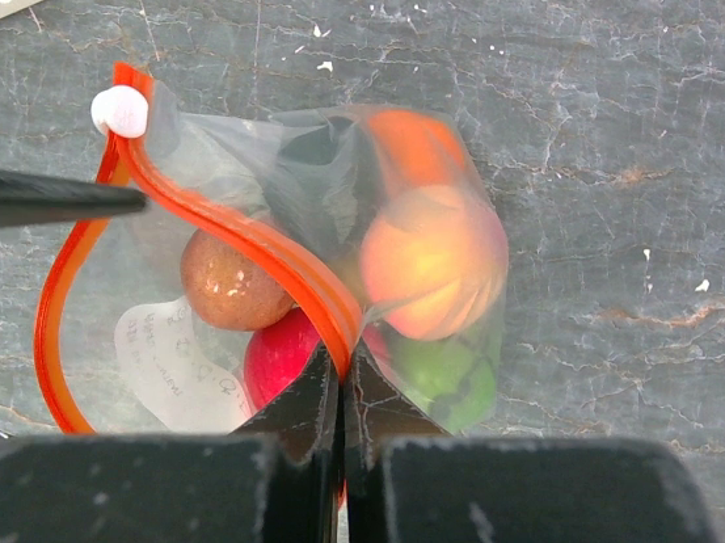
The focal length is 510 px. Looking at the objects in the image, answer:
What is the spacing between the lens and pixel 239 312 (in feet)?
0.788

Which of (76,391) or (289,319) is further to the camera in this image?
(76,391)

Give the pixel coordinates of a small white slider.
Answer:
[121,110]

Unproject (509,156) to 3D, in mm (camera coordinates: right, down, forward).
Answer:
(105, -82, 370)

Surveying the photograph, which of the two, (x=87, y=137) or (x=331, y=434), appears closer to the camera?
(x=331, y=434)

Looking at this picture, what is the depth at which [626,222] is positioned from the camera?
37.2 centimetres

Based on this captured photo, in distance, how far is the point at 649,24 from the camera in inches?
14.40

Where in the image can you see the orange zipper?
(237, 228)

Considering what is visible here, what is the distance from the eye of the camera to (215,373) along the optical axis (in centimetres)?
26.3

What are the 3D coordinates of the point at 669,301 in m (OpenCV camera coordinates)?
(0.223, 0.022, 0.375)

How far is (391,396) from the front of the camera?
0.320ft

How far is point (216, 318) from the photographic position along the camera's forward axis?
24.3 cm

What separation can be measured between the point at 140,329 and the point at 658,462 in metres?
0.251

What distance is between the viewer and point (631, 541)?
0.031 metres

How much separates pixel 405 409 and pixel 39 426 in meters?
0.395

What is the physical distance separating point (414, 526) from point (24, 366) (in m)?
0.435

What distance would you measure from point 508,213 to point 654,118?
12.3 cm

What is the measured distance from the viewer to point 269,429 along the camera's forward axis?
0.081m
